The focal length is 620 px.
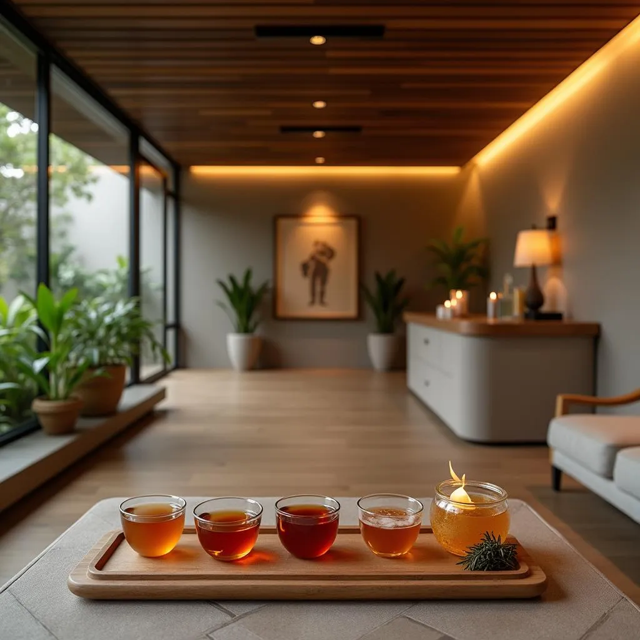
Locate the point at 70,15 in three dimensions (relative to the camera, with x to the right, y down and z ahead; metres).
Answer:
(-1.41, -1.72, 3.51)

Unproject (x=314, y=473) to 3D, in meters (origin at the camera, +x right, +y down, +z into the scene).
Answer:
(-0.03, 0.80, 3.23)

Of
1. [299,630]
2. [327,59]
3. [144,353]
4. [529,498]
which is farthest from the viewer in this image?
[144,353]

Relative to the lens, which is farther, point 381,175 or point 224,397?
point 381,175

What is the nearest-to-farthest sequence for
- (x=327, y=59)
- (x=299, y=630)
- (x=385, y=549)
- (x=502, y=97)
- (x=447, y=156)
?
(x=299, y=630), (x=385, y=549), (x=327, y=59), (x=502, y=97), (x=447, y=156)

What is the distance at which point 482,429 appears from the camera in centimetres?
392

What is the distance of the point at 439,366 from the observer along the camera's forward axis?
4.73 m

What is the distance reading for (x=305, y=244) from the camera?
318 inches

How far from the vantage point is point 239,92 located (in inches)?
193

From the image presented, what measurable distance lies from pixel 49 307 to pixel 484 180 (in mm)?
5216

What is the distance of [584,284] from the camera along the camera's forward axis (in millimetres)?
4332

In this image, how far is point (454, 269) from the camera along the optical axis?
23.9ft

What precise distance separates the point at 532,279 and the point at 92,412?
10.5 feet

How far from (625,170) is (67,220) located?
359cm

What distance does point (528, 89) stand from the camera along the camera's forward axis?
4797mm

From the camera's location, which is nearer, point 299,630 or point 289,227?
point 299,630

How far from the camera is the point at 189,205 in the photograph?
8.02m

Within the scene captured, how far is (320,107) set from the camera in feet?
17.4

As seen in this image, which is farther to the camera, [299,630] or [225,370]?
[225,370]

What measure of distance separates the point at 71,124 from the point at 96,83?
1.34 feet

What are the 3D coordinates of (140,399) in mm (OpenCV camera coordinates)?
(-1353, 600, 4672)

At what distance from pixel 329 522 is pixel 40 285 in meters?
2.87

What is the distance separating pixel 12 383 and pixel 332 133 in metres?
3.94
